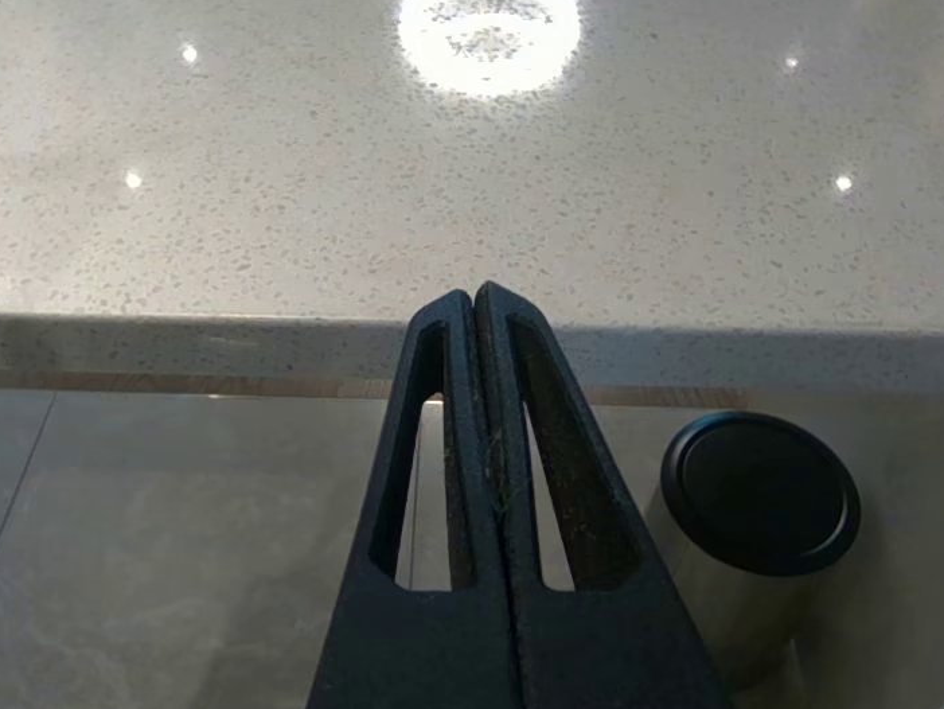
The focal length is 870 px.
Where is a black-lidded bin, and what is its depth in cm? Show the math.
Location: (757, 487)
Opposite edges: (706, 415), (804, 613)
Apparent span = √((804 - 706)² + (613 - 415)²) = 221 px
Physical span ≈ 22.9 cm
Depth = focal length × physical span / apparent span = 870 × 22.9 / 221 = 90.1 cm
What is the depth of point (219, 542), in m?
1.205
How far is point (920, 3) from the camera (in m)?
0.514
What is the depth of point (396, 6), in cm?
52.9
